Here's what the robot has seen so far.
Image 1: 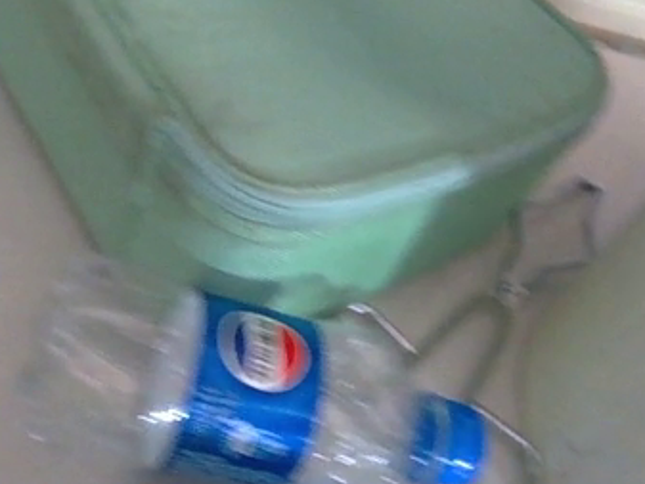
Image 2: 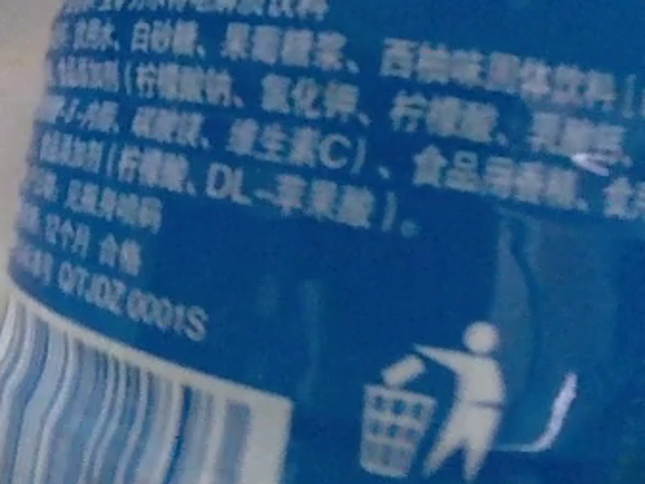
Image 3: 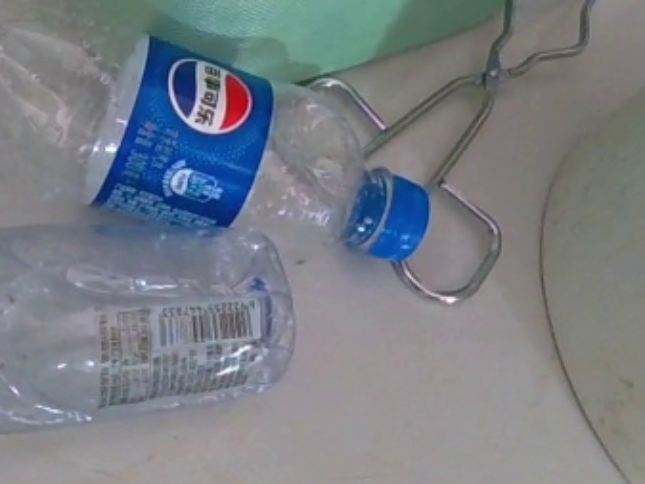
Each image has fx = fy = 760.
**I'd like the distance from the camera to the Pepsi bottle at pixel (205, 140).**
Maybe 215 millimeters.

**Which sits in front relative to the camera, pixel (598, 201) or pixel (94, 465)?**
Pixel (94, 465).

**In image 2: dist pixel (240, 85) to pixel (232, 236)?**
It comes to 12 millimeters.

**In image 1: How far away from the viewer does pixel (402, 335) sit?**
Roughly 328 millimeters.

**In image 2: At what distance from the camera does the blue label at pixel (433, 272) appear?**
58 millimeters.

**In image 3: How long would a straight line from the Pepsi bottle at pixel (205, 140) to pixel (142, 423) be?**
Around 89 millimeters, point to point.

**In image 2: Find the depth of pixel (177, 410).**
Roughly 62 millimeters from the viewpoint.

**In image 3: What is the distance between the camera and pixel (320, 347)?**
267 millimeters or so.

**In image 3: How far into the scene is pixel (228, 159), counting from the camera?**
Estimated at 218 millimeters.

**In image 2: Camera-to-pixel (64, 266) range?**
Pixel (64, 266) sits about 69 millimeters away.

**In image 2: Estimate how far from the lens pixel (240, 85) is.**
It's about 60 millimeters away.

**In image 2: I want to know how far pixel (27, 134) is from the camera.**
Pixel (27, 134) sits about 95 millimeters away.

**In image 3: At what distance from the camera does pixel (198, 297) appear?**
About 200 millimeters from the camera.

